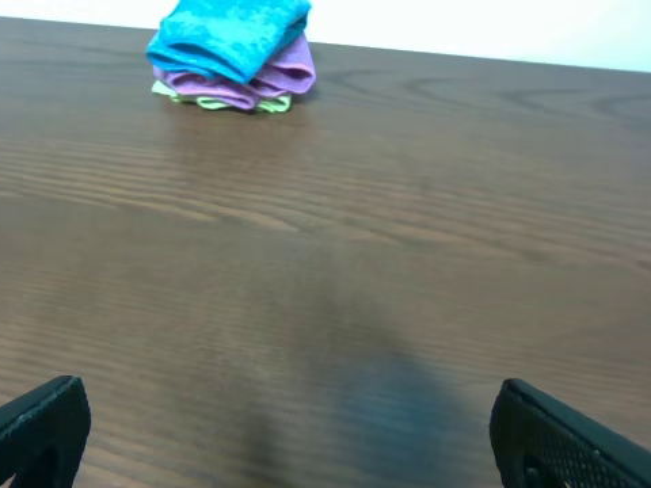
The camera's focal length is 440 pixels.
### The cloth @ (219, 38) — how far ahead of the fingertips along the approach axis?
35.3 centimetres

### Which way must you shift to be aligned with the cloth @ (219, 38): left or right?
left

### The cloth @ (219, 38) - up or down from the gripper axis in the wrist image?
up

